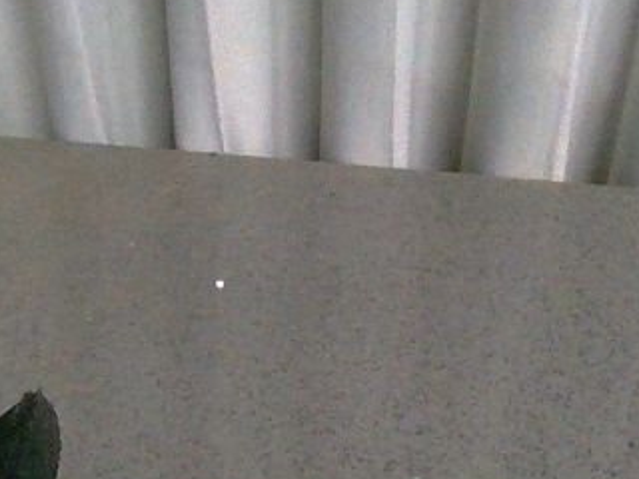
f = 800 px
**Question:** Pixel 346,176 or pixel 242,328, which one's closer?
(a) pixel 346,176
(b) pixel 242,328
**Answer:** (b) pixel 242,328

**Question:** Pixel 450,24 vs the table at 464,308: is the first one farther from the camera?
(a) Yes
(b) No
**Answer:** (a) Yes

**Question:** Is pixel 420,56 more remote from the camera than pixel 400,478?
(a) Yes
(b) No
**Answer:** (a) Yes

